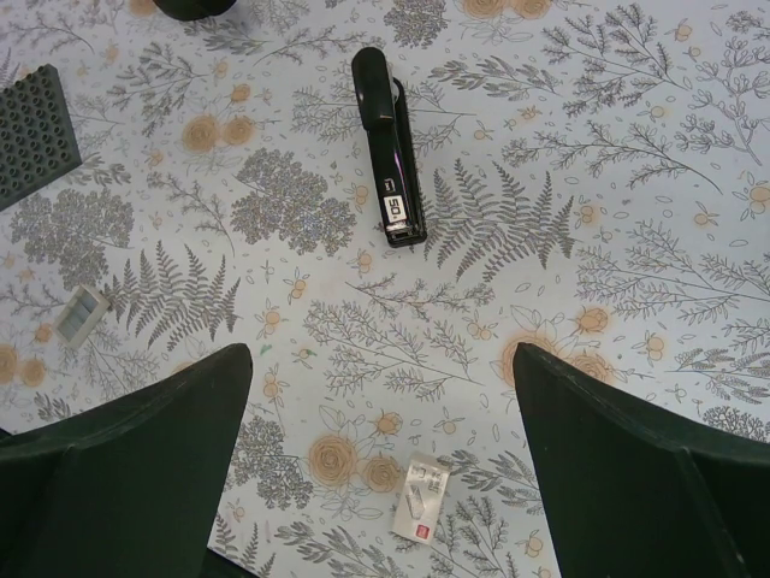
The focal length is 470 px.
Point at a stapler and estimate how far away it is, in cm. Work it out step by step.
Pixel: (380, 95)
Endpoints: (371, 48), (410, 244)
Size in pixels = sqrt((410 - 371)^2 + (244 - 48)^2) = 200 px
True size: about 15.2 cm
Depth = focal length * true size / size in pixels = 470 * 15.2 / 200 = 35.7 cm
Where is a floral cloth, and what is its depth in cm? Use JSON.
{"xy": [592, 139], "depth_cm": 36.7}
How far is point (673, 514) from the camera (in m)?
0.067
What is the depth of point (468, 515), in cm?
34.6
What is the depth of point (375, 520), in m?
0.361
